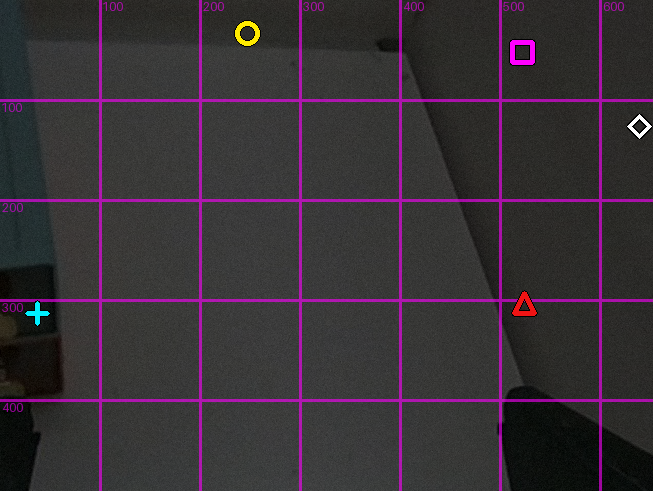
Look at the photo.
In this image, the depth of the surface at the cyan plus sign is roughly 0.406 metres.
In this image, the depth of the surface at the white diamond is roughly 0.493 metres.
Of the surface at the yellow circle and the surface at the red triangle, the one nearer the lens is the surface at the red triangle.
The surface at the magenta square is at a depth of 0.608 metres.
